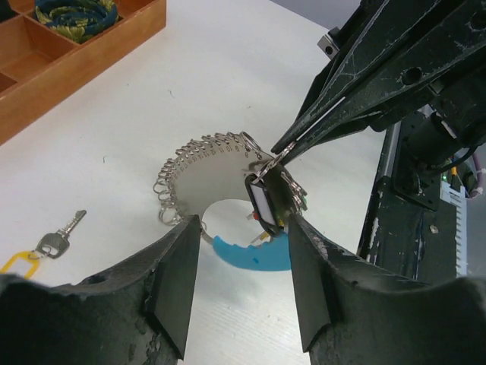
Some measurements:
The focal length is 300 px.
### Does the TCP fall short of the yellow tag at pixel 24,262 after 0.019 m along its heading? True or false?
True

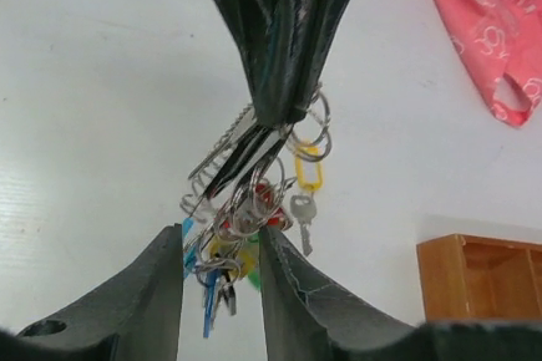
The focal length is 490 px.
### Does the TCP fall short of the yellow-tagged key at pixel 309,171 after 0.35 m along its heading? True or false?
False

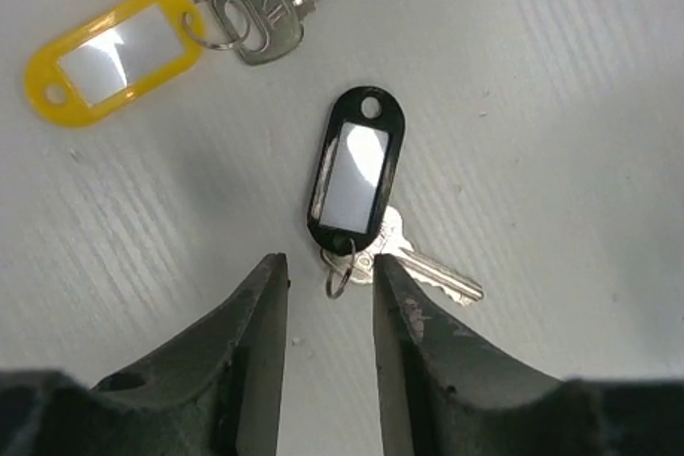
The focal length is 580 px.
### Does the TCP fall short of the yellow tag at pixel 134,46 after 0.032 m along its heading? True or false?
True

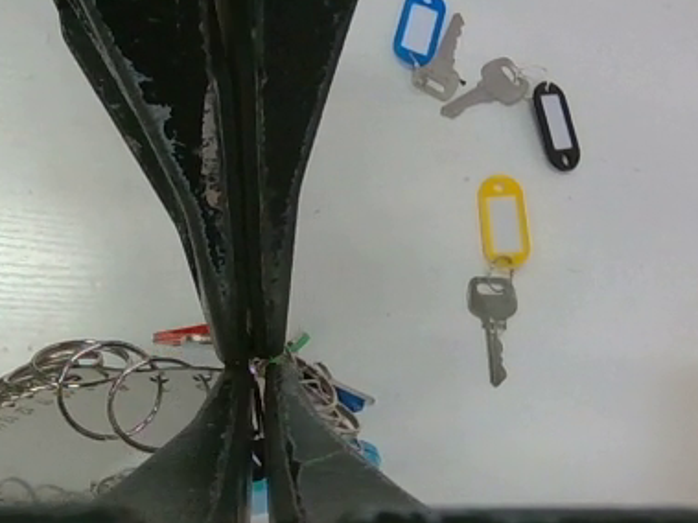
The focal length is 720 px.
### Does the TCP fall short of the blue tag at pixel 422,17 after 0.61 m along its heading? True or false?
False

